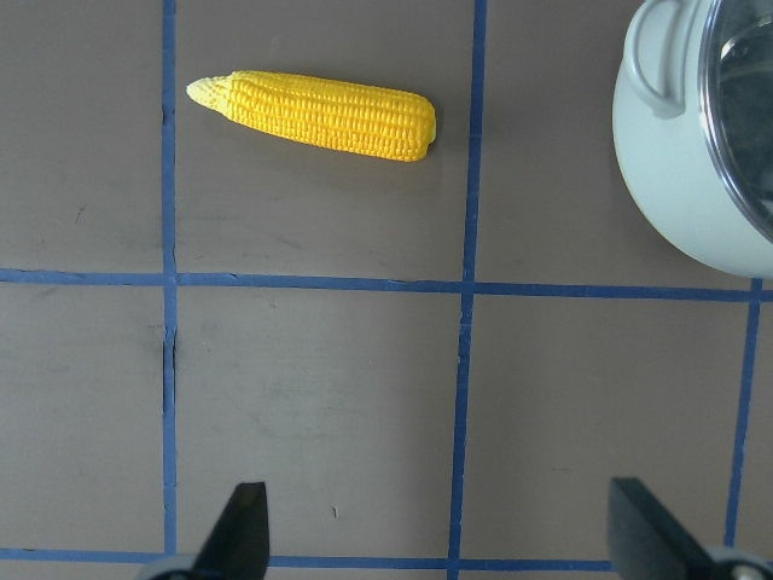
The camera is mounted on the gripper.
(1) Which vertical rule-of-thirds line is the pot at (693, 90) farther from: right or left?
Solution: left
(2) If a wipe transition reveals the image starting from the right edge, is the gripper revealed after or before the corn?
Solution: before
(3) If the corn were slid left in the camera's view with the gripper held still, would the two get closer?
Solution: no
